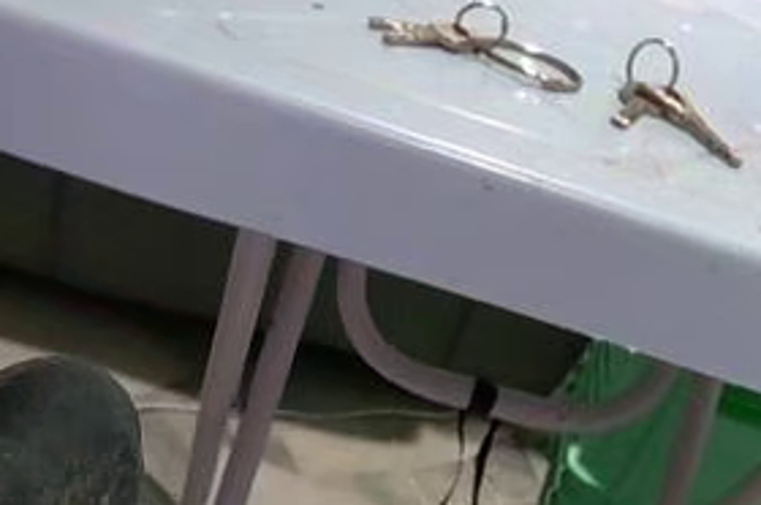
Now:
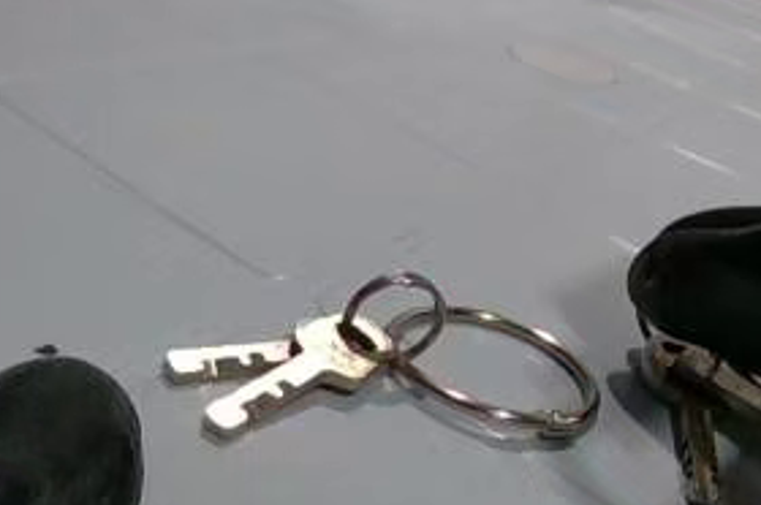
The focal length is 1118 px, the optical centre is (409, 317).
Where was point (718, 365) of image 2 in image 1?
[654, 90]
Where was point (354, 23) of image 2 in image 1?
out of view
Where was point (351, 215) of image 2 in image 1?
[480, 11]
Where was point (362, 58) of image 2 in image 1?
out of view
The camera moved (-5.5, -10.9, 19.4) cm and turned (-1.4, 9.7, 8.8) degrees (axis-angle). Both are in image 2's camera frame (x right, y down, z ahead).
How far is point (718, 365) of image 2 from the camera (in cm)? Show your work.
Match in image 1: (654, 90)
Lens distortion: small
Without the rotation = (654, 90) rotated by (1.4, -9.7, -8.8) degrees = (424, 46)
Disparity in y = 46 - 365 = -319 px
Pixels from centre = 46 - 317 = -271 px
Depth = (focal length * move down - pixels from centre * move ahead) / disparity = (1118 * (-10.9) - (-271) * 19.4) / (-319) = (-12186.2 - (-5257.4)) / (-319) = -6928.8 / (-319) = 21.7 cm
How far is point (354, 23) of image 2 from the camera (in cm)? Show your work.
Match in image 1: out of view, so can't triangulate
Estimated depth ≈ 43.9 cm
